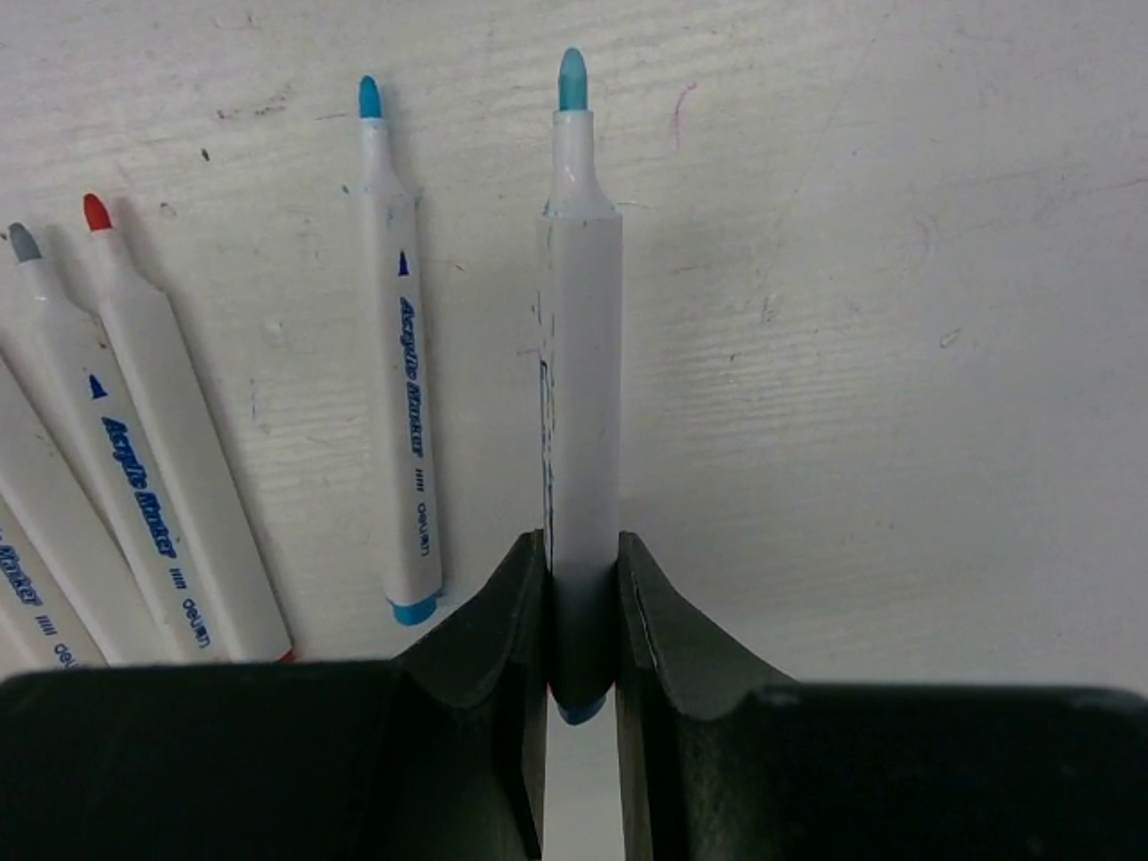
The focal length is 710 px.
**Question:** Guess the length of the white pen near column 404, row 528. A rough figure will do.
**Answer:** About 4 inches.

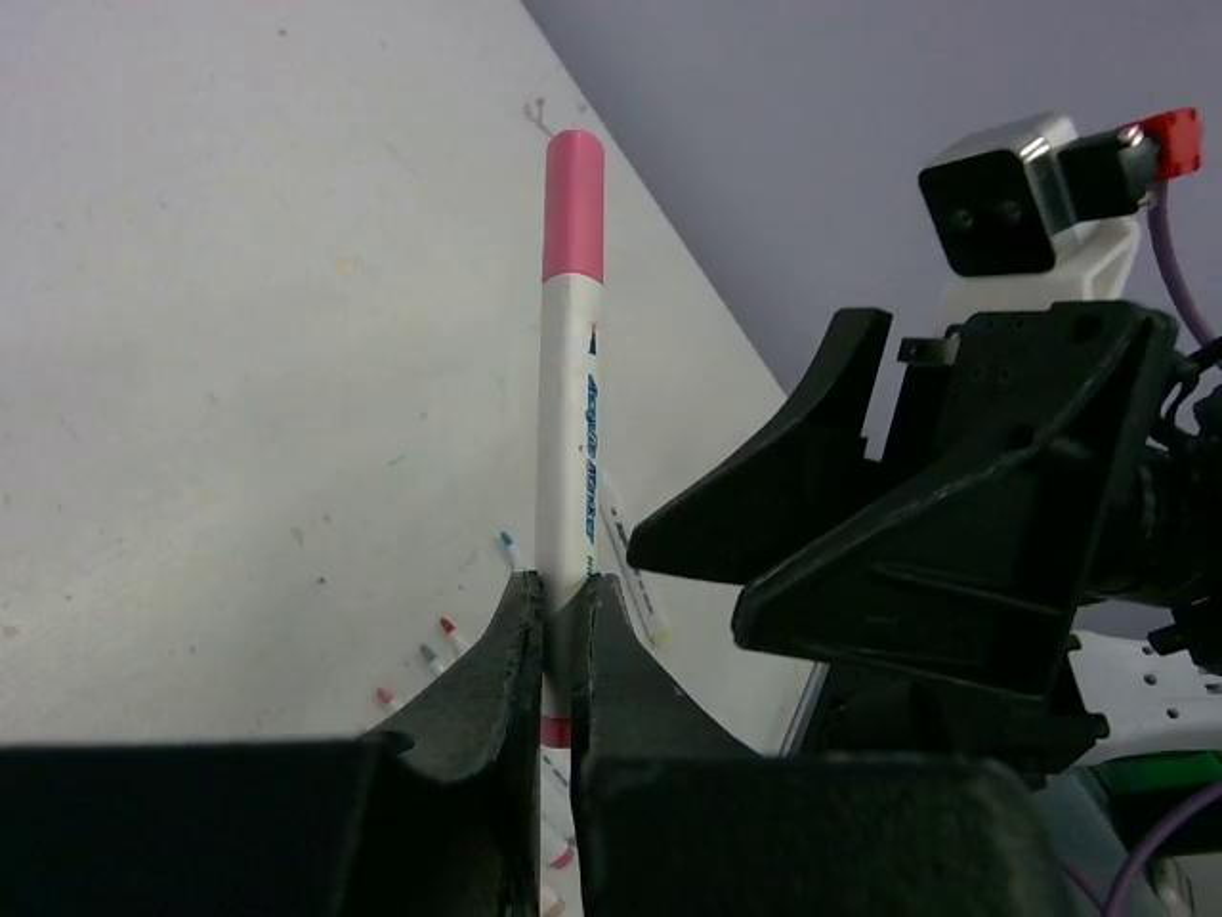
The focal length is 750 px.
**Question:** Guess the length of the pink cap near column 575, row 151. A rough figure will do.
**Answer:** About 1 inch.

